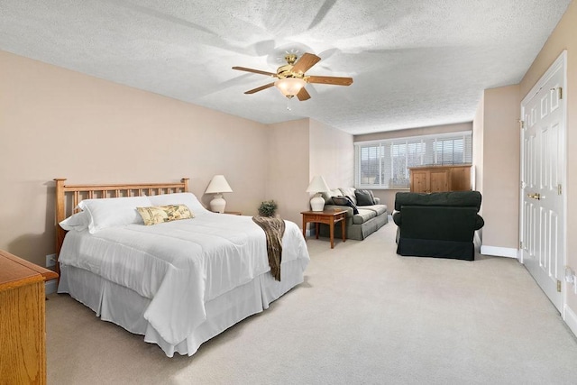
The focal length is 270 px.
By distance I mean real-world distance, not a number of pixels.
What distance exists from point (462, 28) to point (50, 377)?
3932 millimetres

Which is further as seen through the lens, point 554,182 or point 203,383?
point 554,182

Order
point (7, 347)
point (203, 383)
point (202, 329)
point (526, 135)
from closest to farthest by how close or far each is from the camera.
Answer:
1. point (7, 347)
2. point (203, 383)
3. point (202, 329)
4. point (526, 135)

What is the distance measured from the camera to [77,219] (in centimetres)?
279

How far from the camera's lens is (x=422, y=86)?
12.6ft

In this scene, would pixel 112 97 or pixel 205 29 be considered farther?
pixel 112 97

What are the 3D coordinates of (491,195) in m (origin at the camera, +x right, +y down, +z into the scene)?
(2.94, 0.04, 3.97)

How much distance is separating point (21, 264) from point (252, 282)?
1593 mm

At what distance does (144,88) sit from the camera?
3744mm

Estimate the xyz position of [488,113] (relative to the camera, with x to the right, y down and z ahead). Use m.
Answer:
(2.90, -1.15, 3.98)

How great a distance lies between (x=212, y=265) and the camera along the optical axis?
1974mm

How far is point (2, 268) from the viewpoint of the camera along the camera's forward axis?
1.01 meters

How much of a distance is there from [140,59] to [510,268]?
5006mm

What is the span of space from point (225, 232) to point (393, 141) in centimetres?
642

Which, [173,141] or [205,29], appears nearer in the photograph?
[205,29]

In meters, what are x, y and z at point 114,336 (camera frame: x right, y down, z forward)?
(-1.33, 1.10, 2.09)

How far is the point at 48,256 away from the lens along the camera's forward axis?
295 cm

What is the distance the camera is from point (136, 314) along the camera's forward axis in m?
2.05

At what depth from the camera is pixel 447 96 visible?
14.1 feet

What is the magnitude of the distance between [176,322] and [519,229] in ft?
14.3

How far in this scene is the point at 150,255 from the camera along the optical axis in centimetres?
198

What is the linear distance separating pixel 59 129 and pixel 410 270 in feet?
14.4

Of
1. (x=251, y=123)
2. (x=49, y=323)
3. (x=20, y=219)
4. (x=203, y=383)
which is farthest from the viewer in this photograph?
(x=251, y=123)
